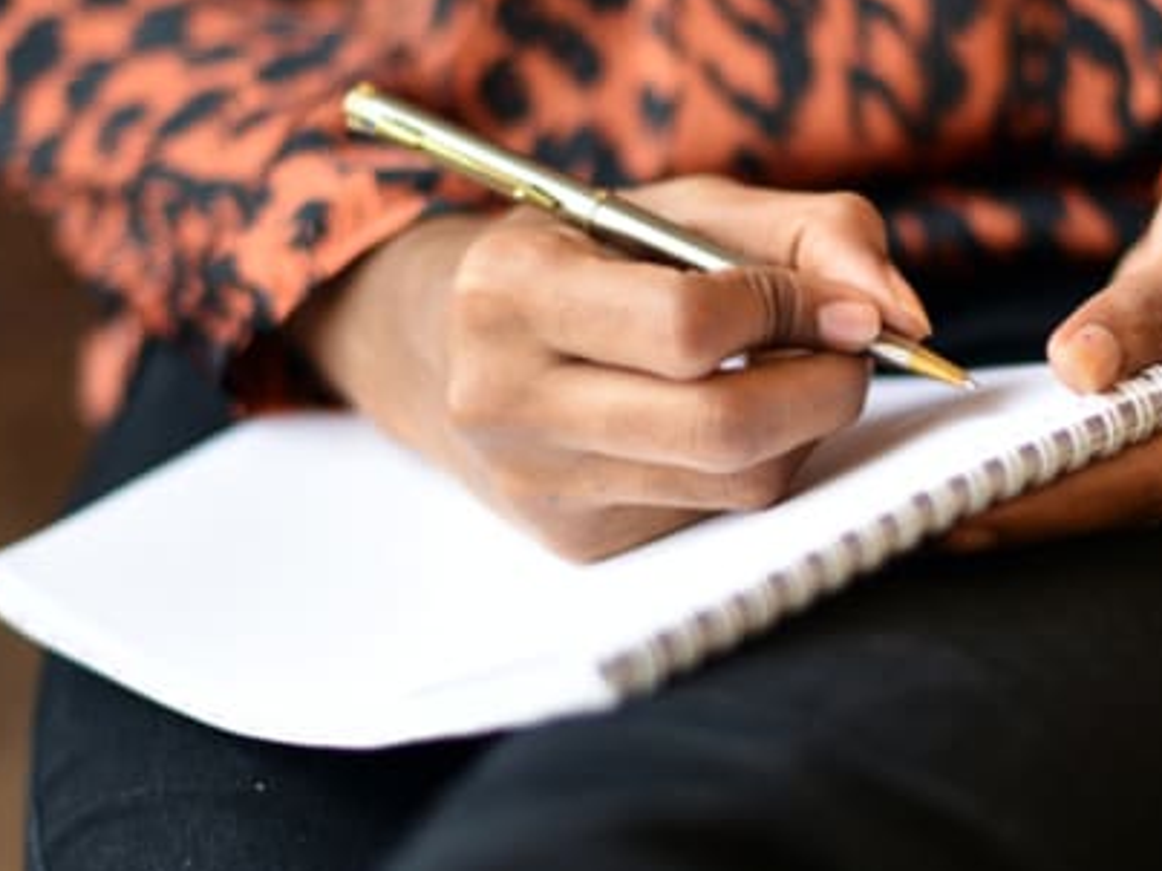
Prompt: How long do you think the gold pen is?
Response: Maybe 129 millimeters.

